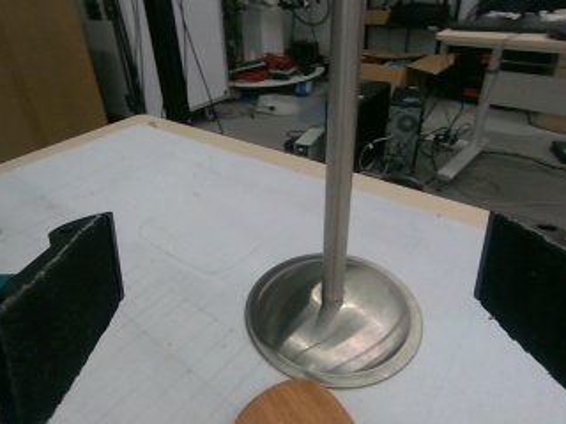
Euclidean pixel (524, 393)–the spatula blade at (292, 403) = 16cm
lens-to-pixel (209, 227) distance = 45cm
the spatula blade at (292, 403) depth value = 26cm
depth offset pixel (66, 115) relative to pixel (524, 393) = 160cm
distant one of pixel (535, 269), pixel (195, 90) = pixel (195, 90)
lens-to-pixel (69, 62) distance = 179cm
camera depth of pixel (324, 363) = 29cm
